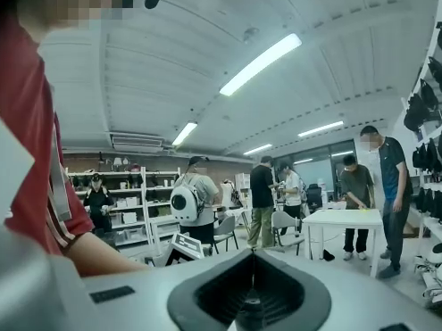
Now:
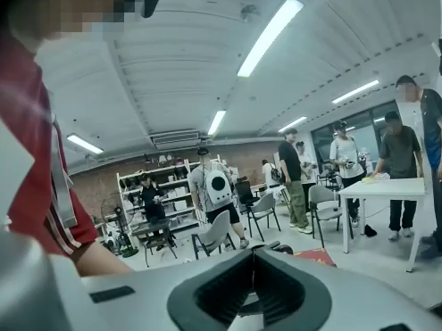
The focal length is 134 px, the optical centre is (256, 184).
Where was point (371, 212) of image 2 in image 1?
[327, 238]
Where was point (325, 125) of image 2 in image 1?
[287, 154]
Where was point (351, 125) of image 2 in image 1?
[310, 157]
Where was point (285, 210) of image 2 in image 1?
[243, 233]
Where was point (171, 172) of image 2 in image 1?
[125, 178]
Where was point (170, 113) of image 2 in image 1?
[137, 113]
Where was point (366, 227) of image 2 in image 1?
[324, 251]
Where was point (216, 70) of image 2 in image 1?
[199, 81]
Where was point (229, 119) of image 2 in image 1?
[198, 133]
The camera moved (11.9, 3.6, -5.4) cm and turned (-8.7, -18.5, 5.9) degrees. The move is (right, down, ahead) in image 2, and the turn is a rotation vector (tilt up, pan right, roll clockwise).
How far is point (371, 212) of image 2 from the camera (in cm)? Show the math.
Same point in image 1: (327, 238)
Lens distortion: too large to triangulate
Depth ≈ 208.2 cm
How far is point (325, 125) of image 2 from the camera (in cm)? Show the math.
Same point in image 1: (287, 154)
Lens distortion: too large to triangulate
Depth ≈ 451.0 cm
